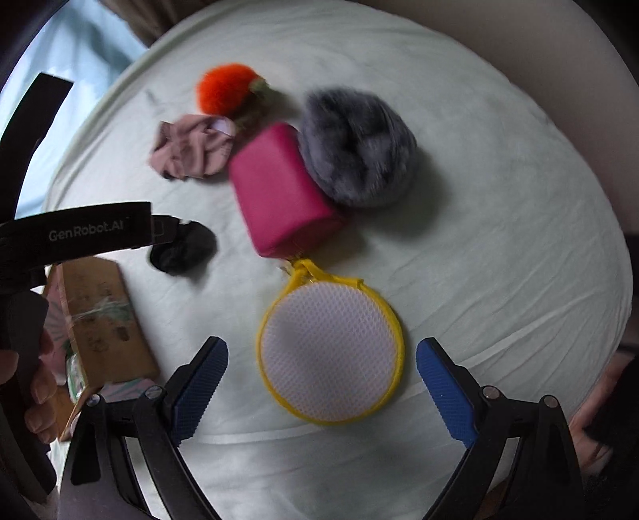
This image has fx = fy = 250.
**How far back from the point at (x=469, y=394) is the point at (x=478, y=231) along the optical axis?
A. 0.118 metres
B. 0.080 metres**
B. 0.080 metres

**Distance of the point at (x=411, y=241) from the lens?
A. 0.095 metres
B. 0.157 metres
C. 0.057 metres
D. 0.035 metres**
B. 0.157 metres

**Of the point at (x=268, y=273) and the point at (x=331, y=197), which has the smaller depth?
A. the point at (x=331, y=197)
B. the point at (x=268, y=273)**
A. the point at (x=331, y=197)

